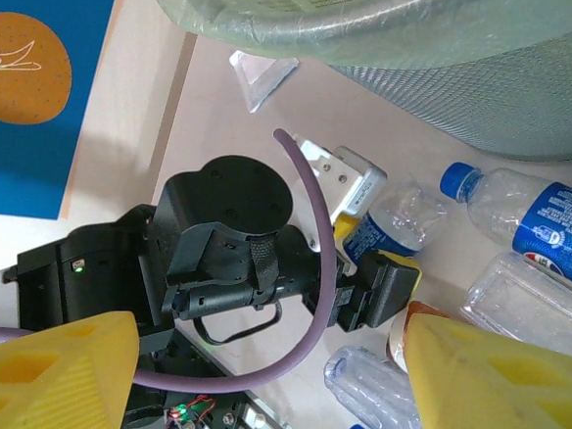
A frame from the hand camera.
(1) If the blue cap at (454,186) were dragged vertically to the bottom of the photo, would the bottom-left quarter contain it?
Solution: No.
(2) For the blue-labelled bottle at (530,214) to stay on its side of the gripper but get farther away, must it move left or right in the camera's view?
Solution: Right.
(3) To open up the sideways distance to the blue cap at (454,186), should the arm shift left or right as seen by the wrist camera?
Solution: Left.
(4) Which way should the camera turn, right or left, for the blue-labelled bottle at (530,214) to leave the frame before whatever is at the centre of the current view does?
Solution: Left.
